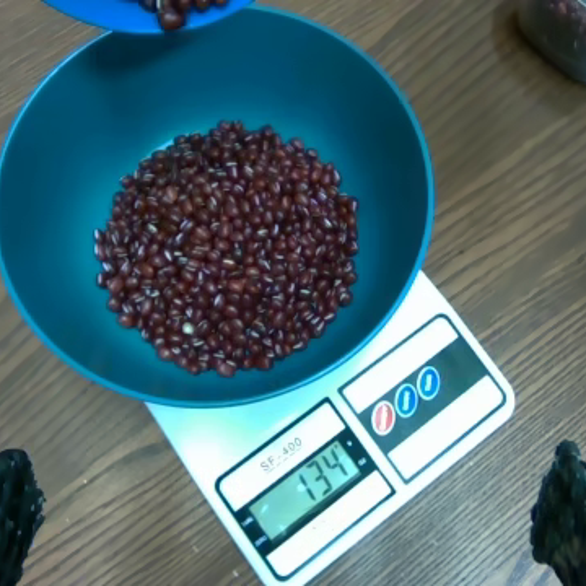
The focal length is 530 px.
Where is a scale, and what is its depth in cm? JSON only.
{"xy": [306, 461], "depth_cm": 25.3}
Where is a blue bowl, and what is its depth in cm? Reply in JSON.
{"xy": [140, 90], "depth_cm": 24.5}
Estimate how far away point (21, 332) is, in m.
0.29
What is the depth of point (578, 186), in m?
0.32
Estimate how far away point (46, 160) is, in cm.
22.3
